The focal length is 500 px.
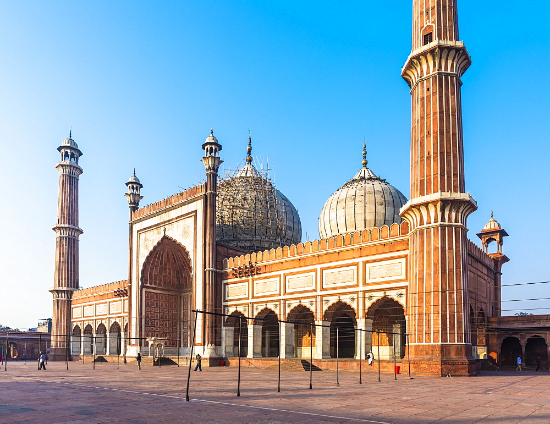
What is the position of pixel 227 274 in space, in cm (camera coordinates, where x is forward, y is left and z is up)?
(3158, 300, -396)

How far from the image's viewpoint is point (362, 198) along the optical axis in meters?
33.2

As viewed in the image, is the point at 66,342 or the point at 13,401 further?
the point at 66,342

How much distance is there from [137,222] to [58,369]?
12.9m

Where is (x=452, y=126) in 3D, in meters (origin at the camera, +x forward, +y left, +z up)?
(21.45, -7.61, 3.66)

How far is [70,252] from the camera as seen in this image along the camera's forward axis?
146 feet

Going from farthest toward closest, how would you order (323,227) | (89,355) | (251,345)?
(89,355), (323,227), (251,345)

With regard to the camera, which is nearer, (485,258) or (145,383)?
(145,383)

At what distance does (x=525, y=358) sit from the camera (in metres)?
29.8

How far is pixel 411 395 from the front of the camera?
12.4 meters

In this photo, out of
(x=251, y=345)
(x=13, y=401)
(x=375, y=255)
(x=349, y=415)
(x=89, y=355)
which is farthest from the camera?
(x=89, y=355)

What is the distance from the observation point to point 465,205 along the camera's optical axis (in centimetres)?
2031

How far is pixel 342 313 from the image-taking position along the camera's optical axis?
3009cm

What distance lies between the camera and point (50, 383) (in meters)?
17.1

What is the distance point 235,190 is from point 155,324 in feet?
39.2

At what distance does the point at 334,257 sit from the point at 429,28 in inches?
461

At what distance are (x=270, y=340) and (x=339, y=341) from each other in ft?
16.8

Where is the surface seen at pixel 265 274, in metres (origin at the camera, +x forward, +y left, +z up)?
(29.28, 0.56, -3.67)

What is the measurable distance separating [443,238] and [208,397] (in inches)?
477

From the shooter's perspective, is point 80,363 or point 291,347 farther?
point 80,363

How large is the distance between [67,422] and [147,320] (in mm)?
28290

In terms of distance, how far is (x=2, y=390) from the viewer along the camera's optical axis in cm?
1444

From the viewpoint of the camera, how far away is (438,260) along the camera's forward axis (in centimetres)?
2002
